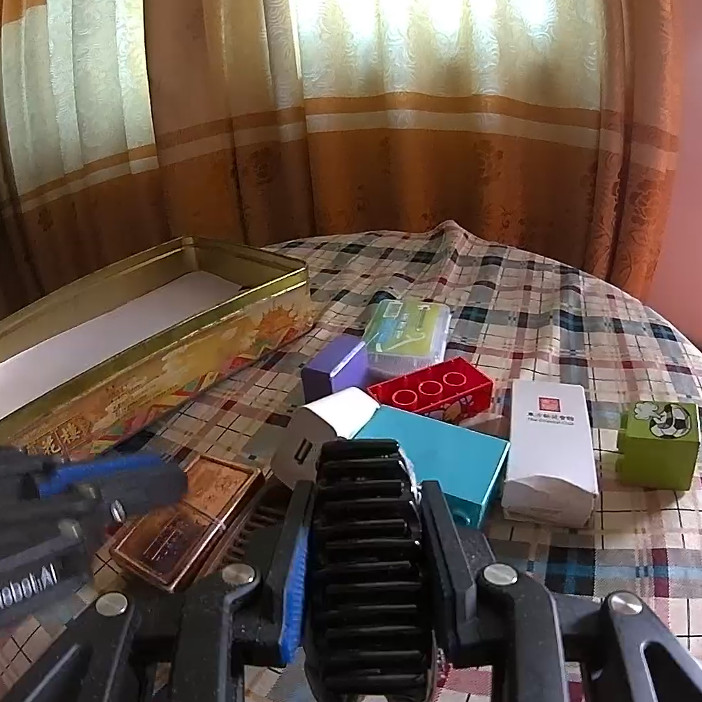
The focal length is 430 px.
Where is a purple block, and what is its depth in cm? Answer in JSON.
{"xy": [338, 367], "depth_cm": 21.8}
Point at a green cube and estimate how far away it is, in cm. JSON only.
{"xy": [660, 433], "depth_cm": 16.0}
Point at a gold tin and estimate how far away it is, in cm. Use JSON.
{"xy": [130, 390], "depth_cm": 22.2}
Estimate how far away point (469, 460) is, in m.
0.169
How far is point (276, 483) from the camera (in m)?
0.189
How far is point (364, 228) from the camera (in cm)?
76.6
